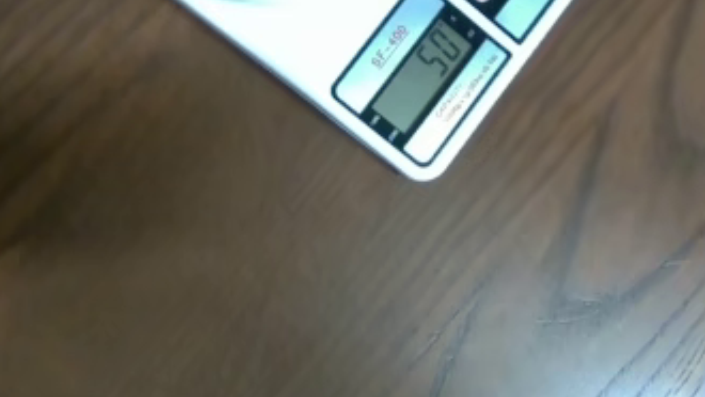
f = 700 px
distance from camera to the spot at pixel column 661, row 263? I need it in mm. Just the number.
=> 325
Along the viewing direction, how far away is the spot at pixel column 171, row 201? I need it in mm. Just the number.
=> 316
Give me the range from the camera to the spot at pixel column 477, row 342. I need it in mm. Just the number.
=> 316
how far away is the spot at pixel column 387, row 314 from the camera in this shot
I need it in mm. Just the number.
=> 315
